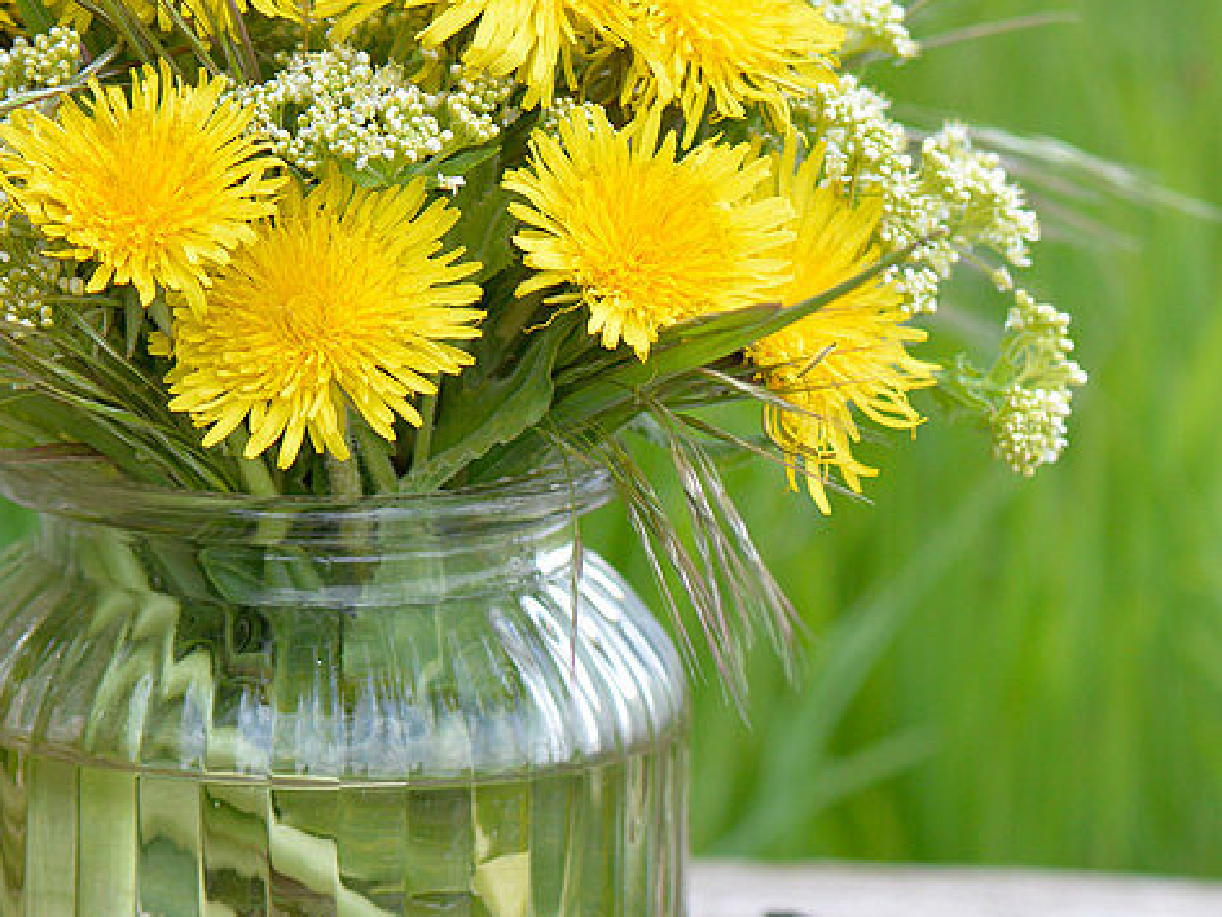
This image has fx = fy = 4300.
### Tell me the distance from the camera to the jar rim. Use centimeters. Answer in JSON.
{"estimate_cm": 57.8}

### Kindly provide the distance between the jar rim located at (280, 514) and the jar neck located at (296, 534). Use centimeters. Answer in JSON.
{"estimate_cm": 0.5}

### The bouquet of flowers located at (330, 296) from the yellow dandelion flower located at (834, 338), distance, in centimeters? Answer in JSON.
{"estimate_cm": 7.6}

### Estimate the camera's range to the ribbed glass jar. Use centimeters. Answer in JSON.
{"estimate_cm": 57.7}

### The yellow dandelion flower located at (834, 338) — depth, in centimeters? Answer in JSON.
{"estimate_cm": 58.0}

